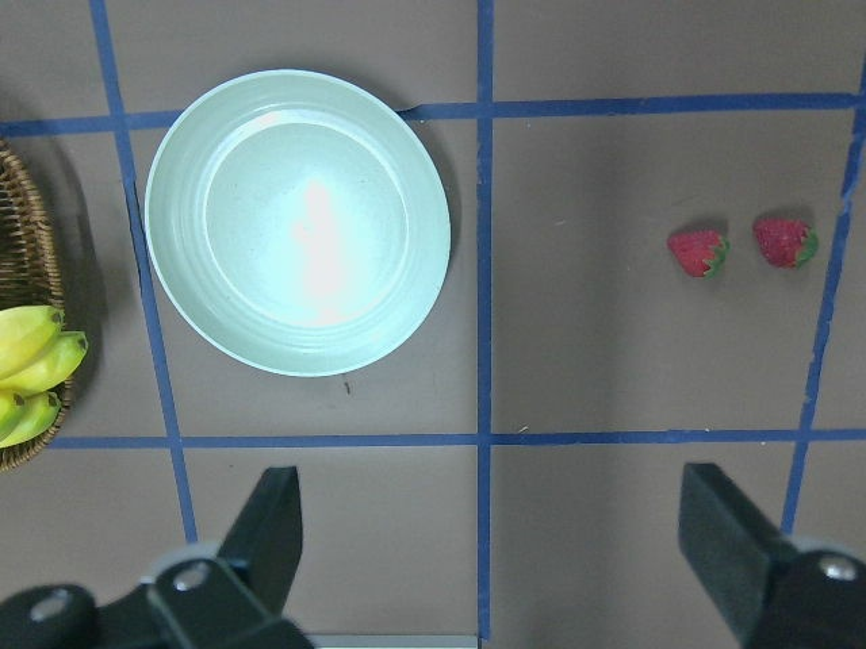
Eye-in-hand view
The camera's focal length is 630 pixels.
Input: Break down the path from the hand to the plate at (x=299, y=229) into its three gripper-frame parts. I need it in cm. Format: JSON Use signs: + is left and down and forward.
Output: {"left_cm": 11.4, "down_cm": -4.5, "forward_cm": 27.7}
